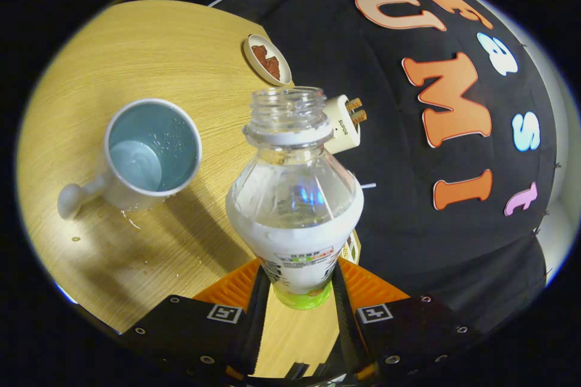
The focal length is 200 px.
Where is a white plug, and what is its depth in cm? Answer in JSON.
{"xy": [343, 124], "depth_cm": 36.8}
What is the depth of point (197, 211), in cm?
23.5
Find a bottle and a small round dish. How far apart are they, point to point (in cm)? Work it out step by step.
Bottle: pixel (294, 195), depth ≈ 7.3 cm
Small round dish: pixel (268, 60), depth ≈ 47.6 cm
Gap across the image ≈ 41.8 cm
Depth gap = 47.6 - 7.3 = 40.3 cm
Total distance = sqrt(gap across the image^2 + depth gap^2) = sqrt(41.8^2 + 40.3^2) = 58.1 cm
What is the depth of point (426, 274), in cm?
77.8
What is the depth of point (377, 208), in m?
0.727
